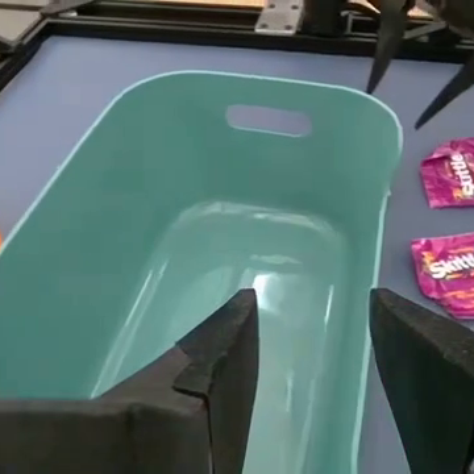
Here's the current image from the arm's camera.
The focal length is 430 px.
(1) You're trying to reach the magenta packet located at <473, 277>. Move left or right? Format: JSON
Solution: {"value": "right"}
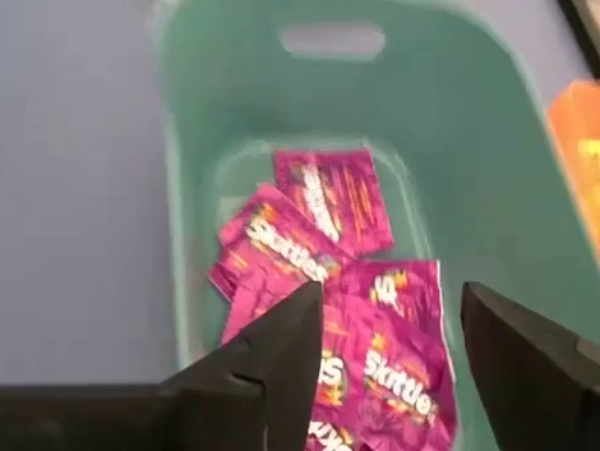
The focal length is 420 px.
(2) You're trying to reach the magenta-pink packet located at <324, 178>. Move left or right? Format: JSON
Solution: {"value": "left"}
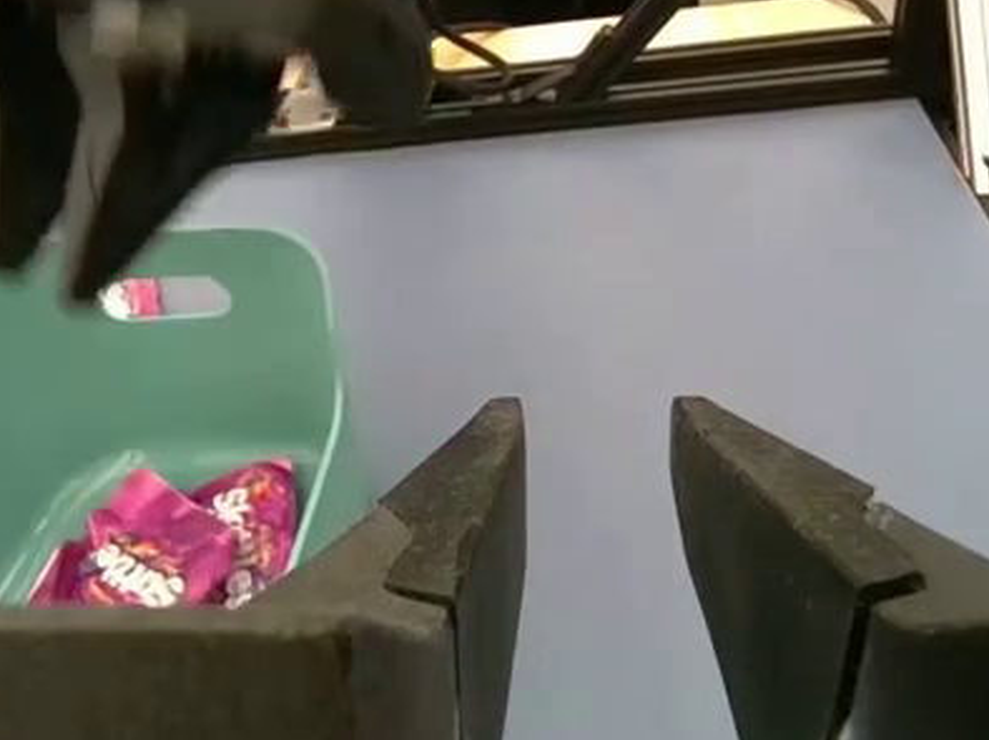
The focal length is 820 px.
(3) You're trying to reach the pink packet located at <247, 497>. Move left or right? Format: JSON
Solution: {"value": "left"}
